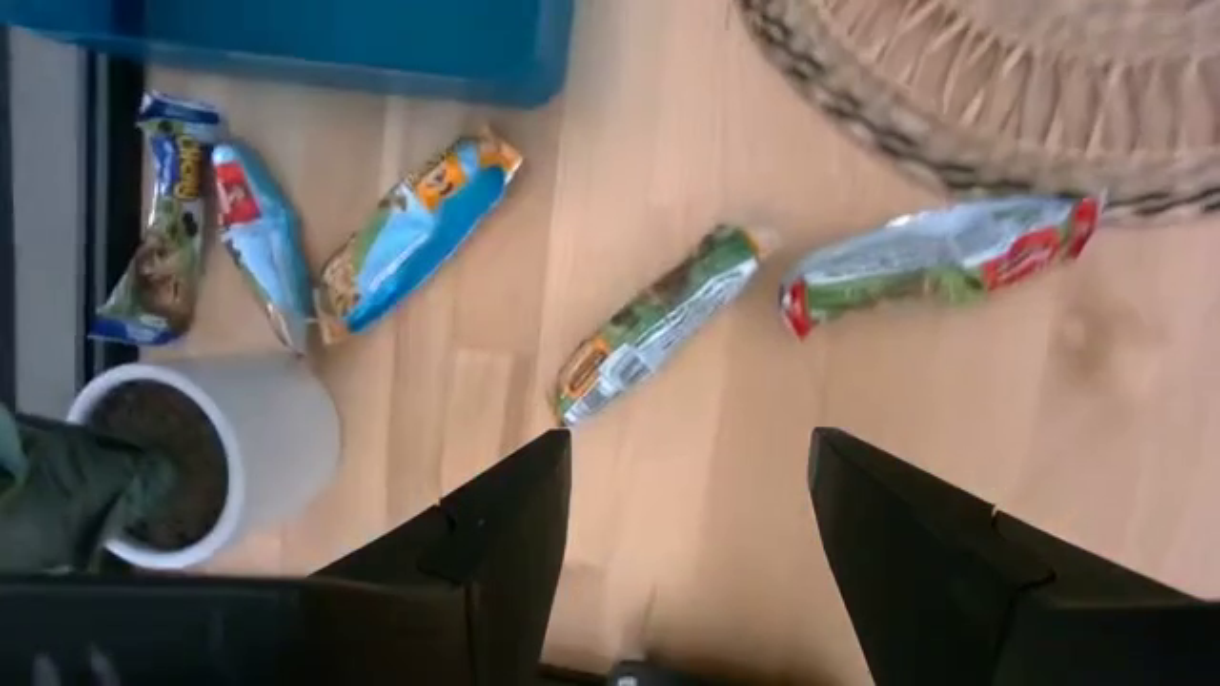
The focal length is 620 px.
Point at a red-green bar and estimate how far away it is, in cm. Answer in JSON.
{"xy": [931, 256], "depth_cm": 26.2}
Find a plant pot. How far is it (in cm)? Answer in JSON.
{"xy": [210, 448], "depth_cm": 26.9}
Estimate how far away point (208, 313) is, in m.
0.34
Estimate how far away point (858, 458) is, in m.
0.09
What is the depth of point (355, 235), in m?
0.31
